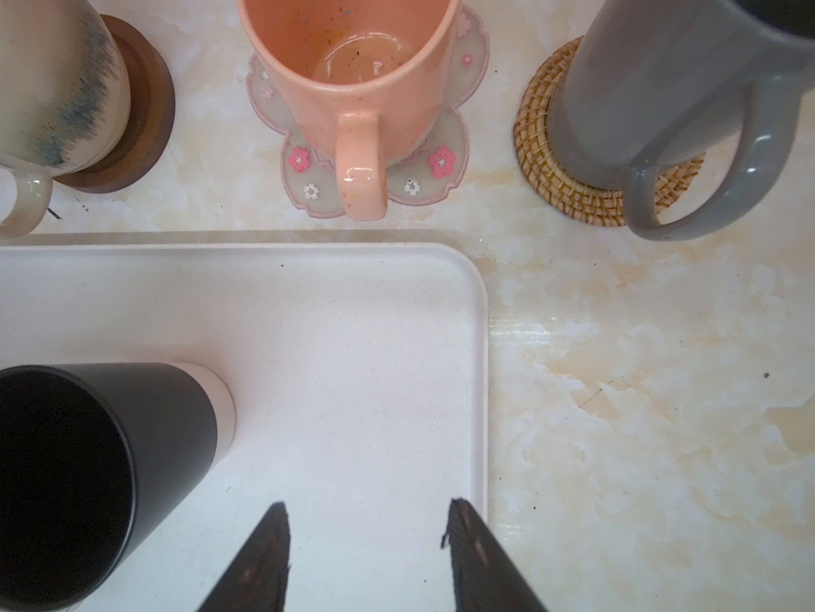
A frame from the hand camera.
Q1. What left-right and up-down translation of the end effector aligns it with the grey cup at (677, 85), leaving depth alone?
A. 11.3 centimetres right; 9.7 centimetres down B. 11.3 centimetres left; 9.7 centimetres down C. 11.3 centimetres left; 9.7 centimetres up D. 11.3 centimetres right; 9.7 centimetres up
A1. D

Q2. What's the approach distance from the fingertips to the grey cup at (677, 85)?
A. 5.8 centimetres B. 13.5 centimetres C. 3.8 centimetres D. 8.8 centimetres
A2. D

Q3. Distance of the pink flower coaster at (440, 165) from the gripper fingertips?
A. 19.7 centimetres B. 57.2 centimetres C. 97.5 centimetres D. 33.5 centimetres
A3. A

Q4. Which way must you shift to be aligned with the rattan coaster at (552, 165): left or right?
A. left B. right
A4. B

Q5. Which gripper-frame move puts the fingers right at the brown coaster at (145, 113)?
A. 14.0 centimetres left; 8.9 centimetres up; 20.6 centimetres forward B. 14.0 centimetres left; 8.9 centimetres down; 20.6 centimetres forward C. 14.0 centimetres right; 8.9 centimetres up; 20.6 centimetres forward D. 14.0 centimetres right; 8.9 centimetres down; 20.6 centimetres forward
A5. A

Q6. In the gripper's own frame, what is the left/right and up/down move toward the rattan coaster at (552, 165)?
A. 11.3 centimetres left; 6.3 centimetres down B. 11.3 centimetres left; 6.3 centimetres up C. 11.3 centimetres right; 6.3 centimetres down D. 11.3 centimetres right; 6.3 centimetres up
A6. D

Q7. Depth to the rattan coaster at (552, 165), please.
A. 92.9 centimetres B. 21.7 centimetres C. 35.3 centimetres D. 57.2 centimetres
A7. B

